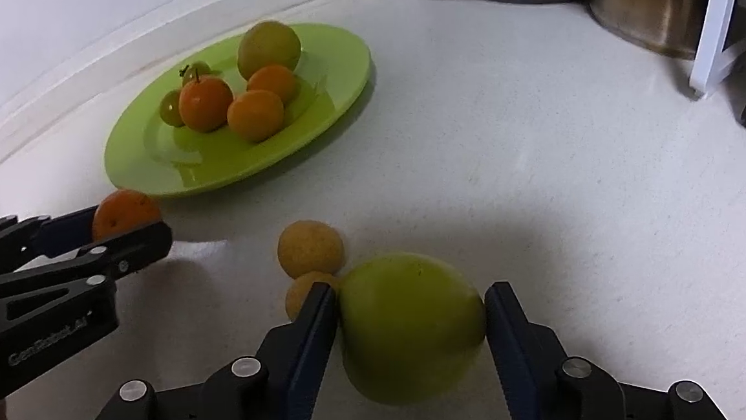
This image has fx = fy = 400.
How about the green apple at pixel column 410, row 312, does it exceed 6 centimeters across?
no

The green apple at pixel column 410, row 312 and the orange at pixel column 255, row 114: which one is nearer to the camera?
The green apple is nearer.

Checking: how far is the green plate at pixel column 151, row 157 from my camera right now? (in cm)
About 24 centimeters from the camera.

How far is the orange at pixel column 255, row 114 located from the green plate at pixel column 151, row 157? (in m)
I get 0.10 meters.

